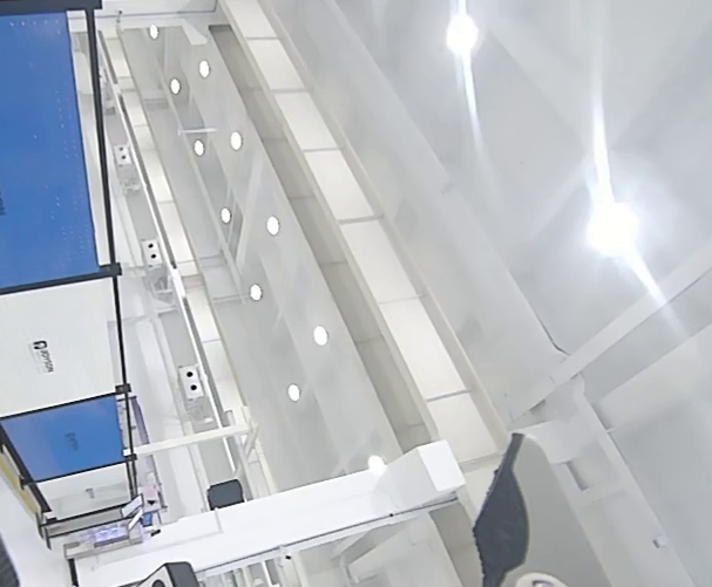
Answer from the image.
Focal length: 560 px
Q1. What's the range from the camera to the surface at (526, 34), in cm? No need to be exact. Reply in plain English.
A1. Measured from the camera, the surface at (526, 34) is 860 cm away.

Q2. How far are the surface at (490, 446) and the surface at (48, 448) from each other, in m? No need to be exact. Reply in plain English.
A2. The 3D distance between the surface at (490, 446) and the surface at (48, 448) comes to 6.24 m.

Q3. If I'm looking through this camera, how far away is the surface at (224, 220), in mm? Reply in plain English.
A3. The surface at (224, 220) sits 11662 mm from the camera.

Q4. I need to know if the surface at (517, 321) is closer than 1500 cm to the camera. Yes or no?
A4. yes

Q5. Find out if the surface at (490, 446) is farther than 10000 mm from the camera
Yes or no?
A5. no

